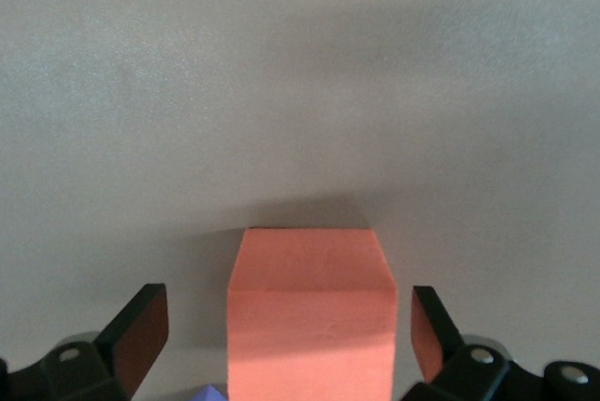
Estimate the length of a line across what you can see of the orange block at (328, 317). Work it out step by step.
Actual span ≈ 6.0 cm
Edge pixels: (228, 317), (395, 317)
Span in pixels = 395 - 228 = 167 px
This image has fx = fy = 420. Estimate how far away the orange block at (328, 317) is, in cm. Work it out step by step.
Depth = focal length · actual span / span in pixels = 420 · 6.0 / 167 = 15.1 cm
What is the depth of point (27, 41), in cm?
18.2
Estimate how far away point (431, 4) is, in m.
0.187
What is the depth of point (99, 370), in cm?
9.7
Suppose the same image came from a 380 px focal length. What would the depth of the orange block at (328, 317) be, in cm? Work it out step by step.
Depth = focal length · actual span / span in pixels = 380 · 6.0 / 167 = 13.7 cm
